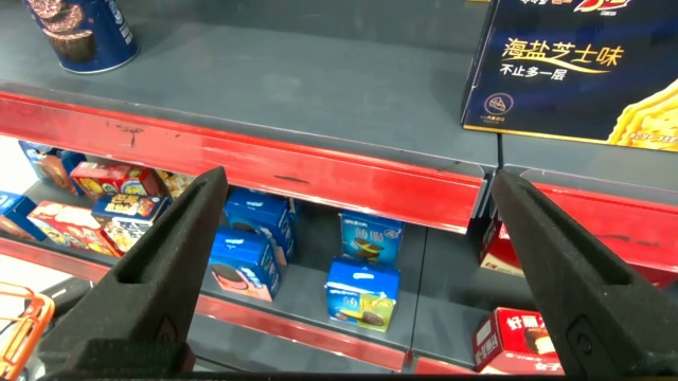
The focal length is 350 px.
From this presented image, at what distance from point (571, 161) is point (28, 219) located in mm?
810

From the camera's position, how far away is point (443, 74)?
0.940 feet

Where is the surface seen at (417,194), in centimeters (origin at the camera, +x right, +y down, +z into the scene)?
(5.4, 0.2, 23.4)

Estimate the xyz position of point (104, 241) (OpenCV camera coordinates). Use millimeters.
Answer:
(-398, 87, 584)

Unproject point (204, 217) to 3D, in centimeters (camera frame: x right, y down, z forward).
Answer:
(-3.9, 0.8, 10.1)

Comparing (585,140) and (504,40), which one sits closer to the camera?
(504,40)

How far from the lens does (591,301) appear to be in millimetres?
74

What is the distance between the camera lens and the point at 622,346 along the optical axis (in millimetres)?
66

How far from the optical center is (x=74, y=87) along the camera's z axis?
29.0 centimetres

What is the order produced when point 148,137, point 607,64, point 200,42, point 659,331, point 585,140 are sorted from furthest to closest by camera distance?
1. point 200,42
2. point 148,137
3. point 585,140
4. point 607,64
5. point 659,331

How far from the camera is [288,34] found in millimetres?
340

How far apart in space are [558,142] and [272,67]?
0.230 meters

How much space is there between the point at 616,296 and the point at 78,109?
34.8cm

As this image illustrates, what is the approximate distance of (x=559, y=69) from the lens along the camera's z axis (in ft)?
0.635

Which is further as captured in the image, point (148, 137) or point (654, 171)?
point (148, 137)

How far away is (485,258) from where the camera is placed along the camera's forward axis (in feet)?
1.995

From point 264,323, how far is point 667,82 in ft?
1.911

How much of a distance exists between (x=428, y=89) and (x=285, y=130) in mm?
119

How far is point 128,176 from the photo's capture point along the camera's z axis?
62.0 centimetres

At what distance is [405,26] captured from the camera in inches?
13.41

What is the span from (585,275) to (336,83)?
0.240 metres

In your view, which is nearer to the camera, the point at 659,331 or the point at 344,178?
the point at 659,331

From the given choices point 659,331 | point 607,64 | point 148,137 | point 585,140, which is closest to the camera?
point 659,331
